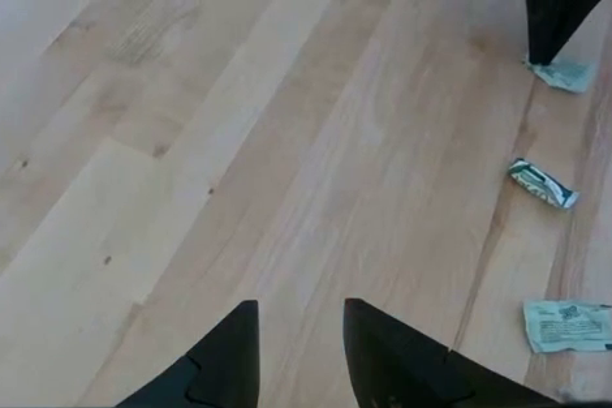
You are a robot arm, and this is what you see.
Operator: How far ahead of the fingertips, along the gripper's axis, is the green-and-white packet seen at (567,325)? Answer in a sentence.
Robot: Depth-wise, along the approach, the green-and-white packet seen at (567,325) lies in front of the fingers by 14.0 centimeters.
Operator: The green-and-white packet seen at (567,325) left of the gripper? (Y/N)
Robot: N.
